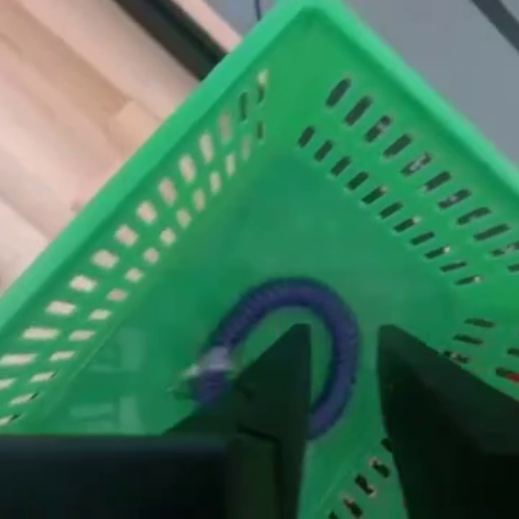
What is the lateral distance, with direction, from the gripper tips to the green basket at (456, 260)?
A: right: 4 centimeters B: left: 4 centimeters
A

How far should the end effector advance along its axis to be level with the green basket at (456, 260)?
A: 5 centimeters B: 3 centimeters
A

